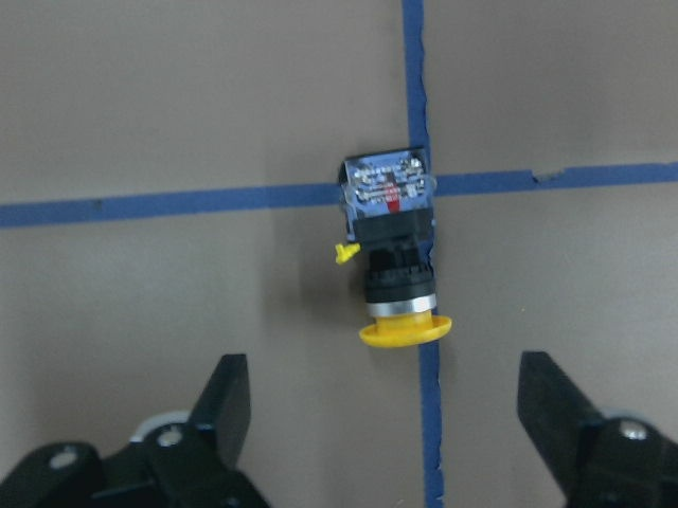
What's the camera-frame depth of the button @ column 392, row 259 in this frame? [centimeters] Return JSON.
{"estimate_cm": 20.0}
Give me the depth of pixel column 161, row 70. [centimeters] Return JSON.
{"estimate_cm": 20.7}
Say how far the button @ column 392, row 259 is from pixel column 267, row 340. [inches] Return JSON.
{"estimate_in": 2.7}
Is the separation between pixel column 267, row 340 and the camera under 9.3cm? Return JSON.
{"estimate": false}
